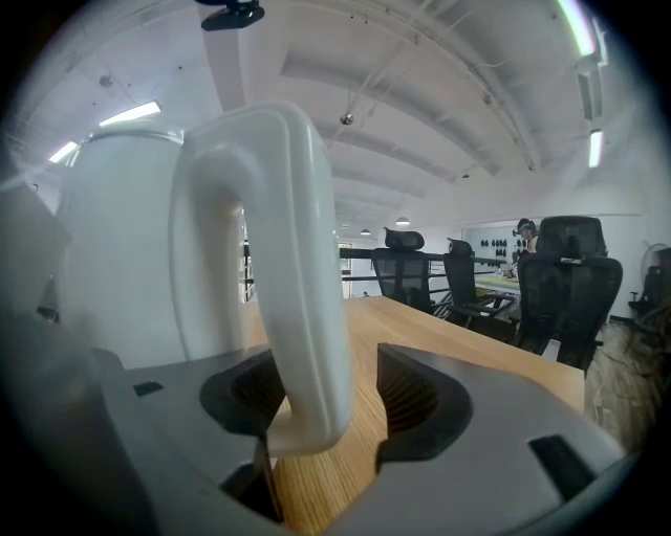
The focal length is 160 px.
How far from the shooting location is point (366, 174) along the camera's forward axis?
183.34 inches

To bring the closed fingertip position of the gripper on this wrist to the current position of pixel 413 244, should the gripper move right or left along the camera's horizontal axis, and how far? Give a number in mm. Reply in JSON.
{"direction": "right", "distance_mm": 577}

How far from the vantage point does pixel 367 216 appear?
19.677 feet

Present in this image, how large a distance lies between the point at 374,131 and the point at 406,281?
3.49 metres

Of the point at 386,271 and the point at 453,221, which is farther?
the point at 453,221

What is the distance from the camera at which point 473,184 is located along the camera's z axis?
12.120ft

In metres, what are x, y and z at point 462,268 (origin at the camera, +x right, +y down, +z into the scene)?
(1.141, 0.031, 1.189)

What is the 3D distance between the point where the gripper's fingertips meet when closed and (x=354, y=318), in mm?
438

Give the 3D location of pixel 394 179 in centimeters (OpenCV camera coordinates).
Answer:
(202.0, -290.3, 479.2)

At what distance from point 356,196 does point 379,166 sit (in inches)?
58.65

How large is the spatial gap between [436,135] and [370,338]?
4229 mm

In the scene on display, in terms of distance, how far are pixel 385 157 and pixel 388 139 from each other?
2.024ft

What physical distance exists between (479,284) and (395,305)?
146.9 cm

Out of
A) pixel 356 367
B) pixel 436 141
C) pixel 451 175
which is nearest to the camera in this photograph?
pixel 356 367

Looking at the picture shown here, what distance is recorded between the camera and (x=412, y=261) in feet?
3.60

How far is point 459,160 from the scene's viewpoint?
10.254 ft

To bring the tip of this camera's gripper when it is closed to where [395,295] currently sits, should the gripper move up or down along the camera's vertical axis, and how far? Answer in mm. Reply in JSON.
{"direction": "down", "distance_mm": 145}

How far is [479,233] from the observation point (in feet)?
13.24

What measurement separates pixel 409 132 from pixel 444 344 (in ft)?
13.26

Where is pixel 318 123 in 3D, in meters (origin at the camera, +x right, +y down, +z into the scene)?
(-0.345, -2.926, 2.595)

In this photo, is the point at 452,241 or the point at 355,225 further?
the point at 355,225

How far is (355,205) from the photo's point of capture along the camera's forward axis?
18.623 ft

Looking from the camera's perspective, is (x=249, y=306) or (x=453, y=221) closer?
(x=249, y=306)

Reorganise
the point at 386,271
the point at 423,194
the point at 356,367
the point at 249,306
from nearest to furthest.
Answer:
the point at 356,367 < the point at 249,306 < the point at 386,271 < the point at 423,194

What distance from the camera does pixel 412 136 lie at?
274.4cm

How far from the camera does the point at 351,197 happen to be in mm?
5470

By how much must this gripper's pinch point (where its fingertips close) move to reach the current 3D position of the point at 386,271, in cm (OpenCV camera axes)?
(33.6, -1.1, 87.9)
